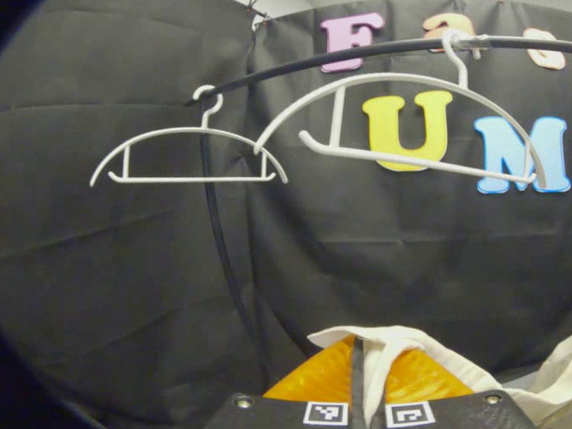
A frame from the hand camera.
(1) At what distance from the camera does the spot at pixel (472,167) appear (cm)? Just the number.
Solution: 73.3
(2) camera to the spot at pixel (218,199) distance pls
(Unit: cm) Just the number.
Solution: 100.9
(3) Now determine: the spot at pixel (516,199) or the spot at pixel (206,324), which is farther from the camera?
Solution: spot at pixel (206,324)
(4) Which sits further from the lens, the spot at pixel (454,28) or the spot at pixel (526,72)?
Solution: spot at pixel (454,28)
